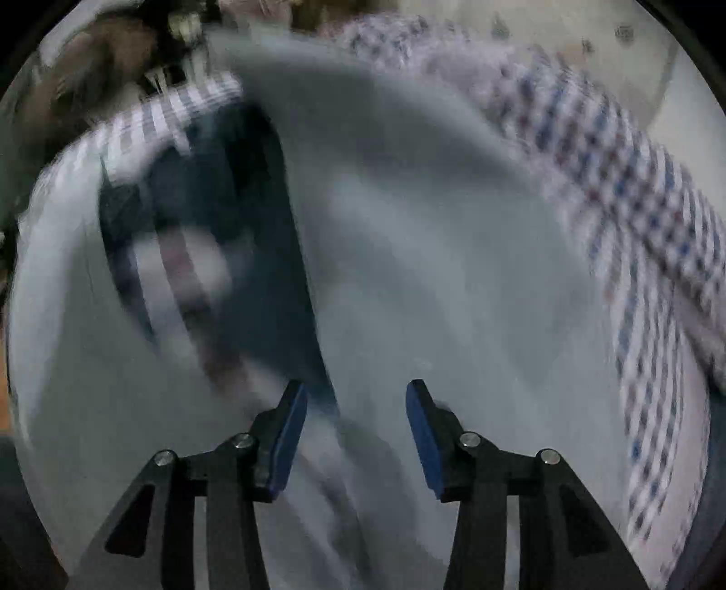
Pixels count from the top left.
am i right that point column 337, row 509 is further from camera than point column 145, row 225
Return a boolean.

False

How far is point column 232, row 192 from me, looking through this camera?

18.9 cm

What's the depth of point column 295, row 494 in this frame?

12.8 cm

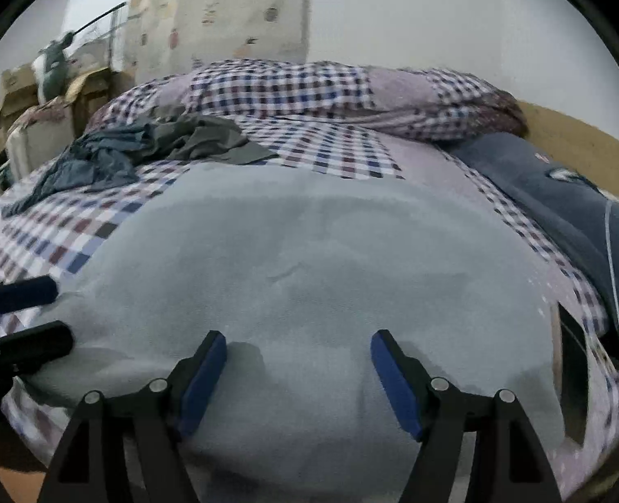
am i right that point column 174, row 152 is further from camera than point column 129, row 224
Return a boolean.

True

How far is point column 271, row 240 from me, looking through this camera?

17.0 cm

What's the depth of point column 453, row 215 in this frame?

21.5 cm

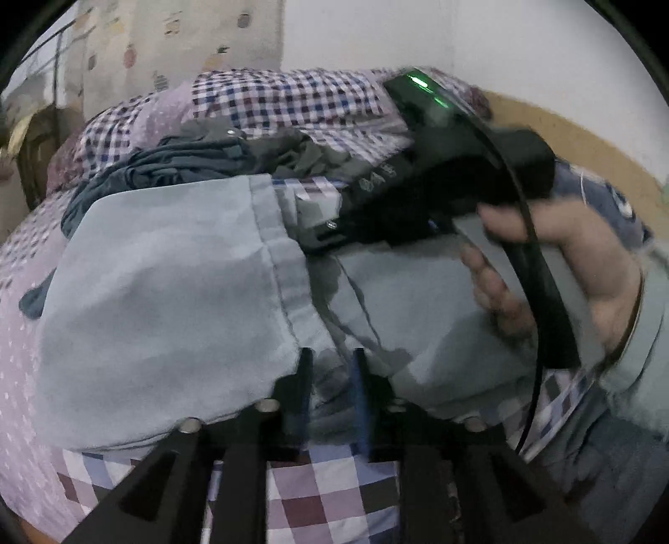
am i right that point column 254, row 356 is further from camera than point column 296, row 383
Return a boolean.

True

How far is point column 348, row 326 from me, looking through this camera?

16.9 cm

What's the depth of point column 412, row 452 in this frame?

5.8 cm

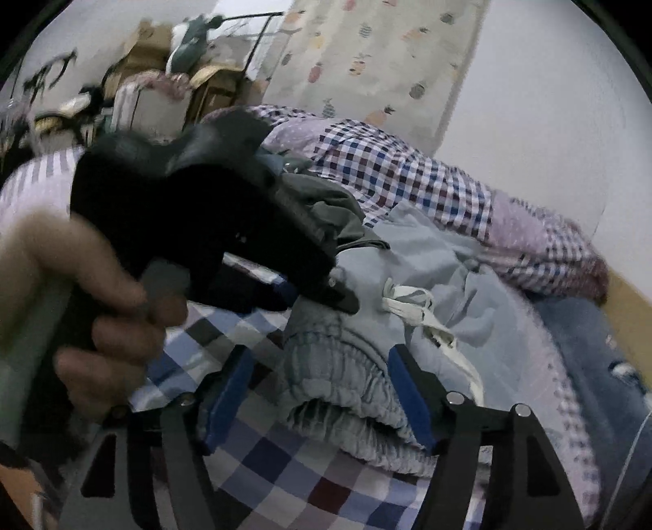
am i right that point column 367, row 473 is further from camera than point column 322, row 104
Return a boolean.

False

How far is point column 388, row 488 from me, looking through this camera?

13.8 cm

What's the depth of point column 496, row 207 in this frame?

66.7 cm

